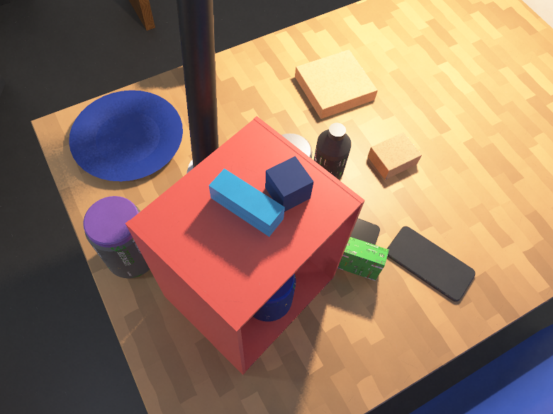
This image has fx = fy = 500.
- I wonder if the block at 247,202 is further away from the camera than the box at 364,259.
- no
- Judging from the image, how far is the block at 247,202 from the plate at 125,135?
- About 516 millimetres, straight-line.
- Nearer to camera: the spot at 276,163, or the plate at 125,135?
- Should be the spot at 276,163.
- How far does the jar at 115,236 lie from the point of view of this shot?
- Estimated at 742 millimetres.
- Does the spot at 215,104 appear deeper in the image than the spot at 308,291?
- no
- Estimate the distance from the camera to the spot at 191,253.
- 582 millimetres from the camera.
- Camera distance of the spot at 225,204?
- About 604 millimetres from the camera.
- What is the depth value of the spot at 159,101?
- The camera is 1030 millimetres from the spot at 159,101.
